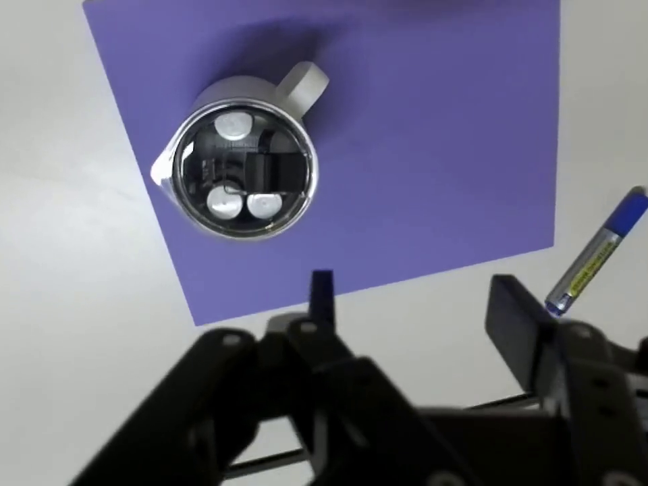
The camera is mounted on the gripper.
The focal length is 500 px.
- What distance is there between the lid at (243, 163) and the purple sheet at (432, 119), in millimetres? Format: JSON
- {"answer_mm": 169}
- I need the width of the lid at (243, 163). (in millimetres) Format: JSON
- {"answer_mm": 80}
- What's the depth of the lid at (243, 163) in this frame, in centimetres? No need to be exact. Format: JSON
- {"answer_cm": 29}
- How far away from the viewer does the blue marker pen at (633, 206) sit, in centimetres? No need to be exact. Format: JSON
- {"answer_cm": 44}
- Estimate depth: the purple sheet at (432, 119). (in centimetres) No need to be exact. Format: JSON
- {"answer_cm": 39}
